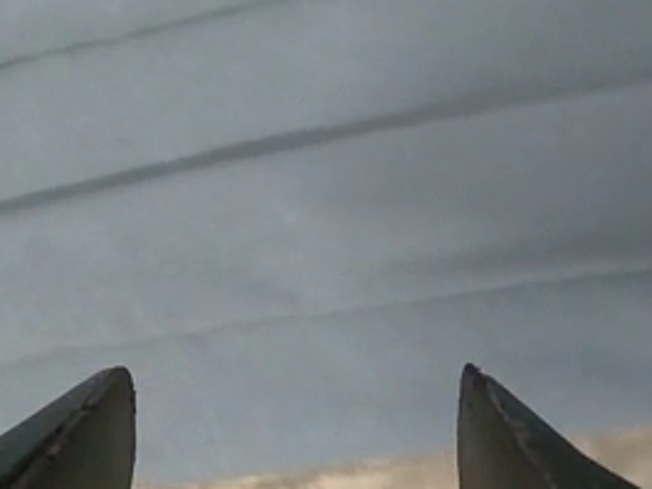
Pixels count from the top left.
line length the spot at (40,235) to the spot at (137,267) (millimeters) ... 25
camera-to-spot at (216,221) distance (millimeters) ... 217
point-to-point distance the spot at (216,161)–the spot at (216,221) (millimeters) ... 13
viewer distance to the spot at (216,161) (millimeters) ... 213
